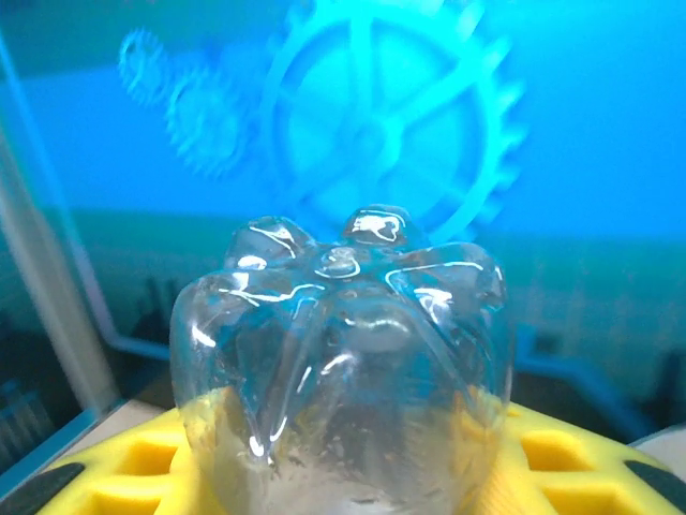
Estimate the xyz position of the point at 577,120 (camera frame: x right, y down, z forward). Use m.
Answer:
(0.194, -0.117, 0.346)

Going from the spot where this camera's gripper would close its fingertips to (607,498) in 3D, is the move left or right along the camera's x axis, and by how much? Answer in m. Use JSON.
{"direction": "right", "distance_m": 0.034}

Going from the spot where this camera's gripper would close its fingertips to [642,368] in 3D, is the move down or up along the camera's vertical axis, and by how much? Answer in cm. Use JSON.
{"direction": "down", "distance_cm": 6.9}

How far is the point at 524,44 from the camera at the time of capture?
340mm

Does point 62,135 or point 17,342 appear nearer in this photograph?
point 62,135

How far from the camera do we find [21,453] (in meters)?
0.729

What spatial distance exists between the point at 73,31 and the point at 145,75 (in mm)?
121

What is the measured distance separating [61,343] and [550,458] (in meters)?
0.897

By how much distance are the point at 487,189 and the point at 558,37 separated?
134 millimetres

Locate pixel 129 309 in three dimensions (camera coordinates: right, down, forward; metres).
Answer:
(-0.368, 0.081, 0.713)

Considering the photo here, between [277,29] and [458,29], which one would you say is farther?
[277,29]

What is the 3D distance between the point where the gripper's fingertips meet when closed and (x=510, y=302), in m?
0.379

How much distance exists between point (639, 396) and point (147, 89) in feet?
2.131

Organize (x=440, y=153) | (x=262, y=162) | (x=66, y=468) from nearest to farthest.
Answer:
1. (x=66, y=468)
2. (x=440, y=153)
3. (x=262, y=162)

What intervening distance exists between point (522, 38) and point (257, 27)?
0.256m

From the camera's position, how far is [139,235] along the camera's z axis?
627 mm

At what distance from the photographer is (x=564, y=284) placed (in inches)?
15.86

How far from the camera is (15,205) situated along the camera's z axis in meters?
0.675

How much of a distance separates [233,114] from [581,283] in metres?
0.409

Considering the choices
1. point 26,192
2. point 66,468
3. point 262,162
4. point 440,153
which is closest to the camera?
point 66,468

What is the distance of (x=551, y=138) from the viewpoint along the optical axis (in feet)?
1.179

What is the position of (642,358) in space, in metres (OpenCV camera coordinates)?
(0.287, 0.093, 0.399)

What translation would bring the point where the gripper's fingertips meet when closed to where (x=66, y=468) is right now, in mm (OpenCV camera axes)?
(-42, -4, -32)

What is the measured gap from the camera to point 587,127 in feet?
1.131

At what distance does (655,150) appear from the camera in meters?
0.332

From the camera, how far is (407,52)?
379 millimetres

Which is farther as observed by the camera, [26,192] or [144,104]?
[26,192]
